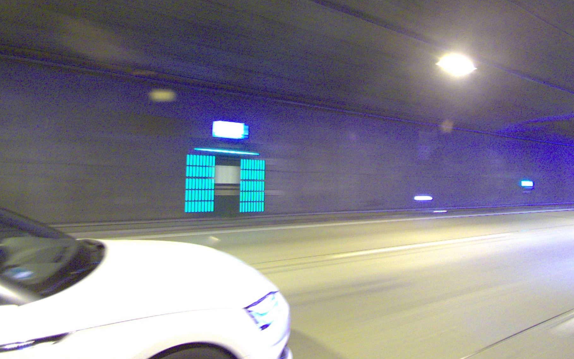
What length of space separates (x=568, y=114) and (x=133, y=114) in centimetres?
2245

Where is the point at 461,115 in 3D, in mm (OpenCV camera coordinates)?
(8853, -3142, 15611)

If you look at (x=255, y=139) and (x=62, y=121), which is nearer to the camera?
(x=62, y=121)

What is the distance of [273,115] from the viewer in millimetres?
11472

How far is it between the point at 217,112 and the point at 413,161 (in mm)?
9764

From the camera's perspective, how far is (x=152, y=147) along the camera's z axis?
31.1 feet

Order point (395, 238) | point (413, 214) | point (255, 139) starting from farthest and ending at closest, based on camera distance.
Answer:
1. point (413, 214)
2. point (255, 139)
3. point (395, 238)

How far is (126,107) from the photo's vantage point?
915 cm

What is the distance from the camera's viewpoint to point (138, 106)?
9338 millimetres

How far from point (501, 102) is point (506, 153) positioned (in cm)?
702

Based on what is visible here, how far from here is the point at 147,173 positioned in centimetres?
945

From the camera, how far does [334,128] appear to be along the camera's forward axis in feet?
42.1

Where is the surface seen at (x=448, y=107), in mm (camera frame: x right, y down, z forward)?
(7559, -3253, 14393)

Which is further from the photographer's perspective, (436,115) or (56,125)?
(436,115)

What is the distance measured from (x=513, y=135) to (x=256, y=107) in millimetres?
17663

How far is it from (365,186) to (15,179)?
38.2 ft

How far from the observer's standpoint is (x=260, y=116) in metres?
11.2

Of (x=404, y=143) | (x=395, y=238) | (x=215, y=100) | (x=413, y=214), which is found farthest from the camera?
(x=404, y=143)

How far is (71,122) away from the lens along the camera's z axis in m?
8.54

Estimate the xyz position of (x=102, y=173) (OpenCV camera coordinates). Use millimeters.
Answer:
(-5176, -156, 8902)

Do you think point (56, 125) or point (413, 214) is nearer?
point (56, 125)

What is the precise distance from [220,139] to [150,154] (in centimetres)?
224

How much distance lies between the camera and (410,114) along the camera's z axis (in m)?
14.6
